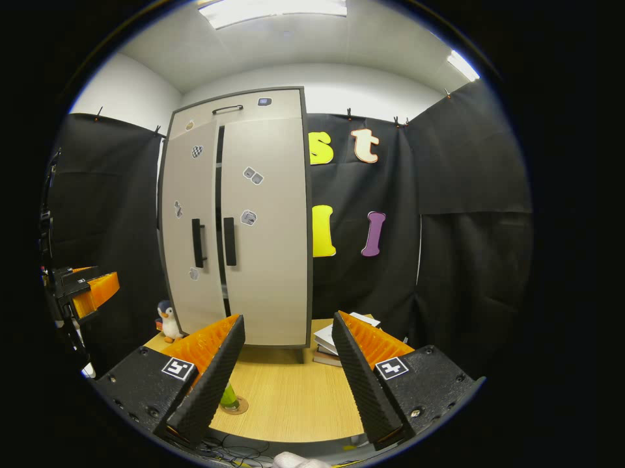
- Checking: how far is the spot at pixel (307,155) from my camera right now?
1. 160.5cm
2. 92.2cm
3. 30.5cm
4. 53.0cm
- 4
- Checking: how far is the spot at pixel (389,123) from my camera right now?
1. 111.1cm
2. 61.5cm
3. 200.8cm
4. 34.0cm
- 1
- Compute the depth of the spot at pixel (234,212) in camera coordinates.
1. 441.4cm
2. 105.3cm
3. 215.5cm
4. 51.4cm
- 4
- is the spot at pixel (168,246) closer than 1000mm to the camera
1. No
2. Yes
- 2
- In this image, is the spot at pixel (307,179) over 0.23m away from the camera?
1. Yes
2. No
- 1
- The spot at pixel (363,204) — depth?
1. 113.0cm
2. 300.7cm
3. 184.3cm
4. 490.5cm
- 1
